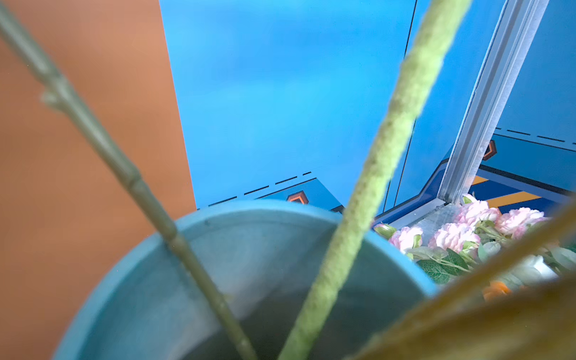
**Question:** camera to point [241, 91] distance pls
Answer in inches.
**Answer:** 9.3 inches from the camera.

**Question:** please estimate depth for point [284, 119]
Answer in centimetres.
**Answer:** Its depth is about 28.0 centimetres.

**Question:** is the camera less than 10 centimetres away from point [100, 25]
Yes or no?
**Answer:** No

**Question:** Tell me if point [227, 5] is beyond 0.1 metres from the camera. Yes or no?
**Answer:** Yes

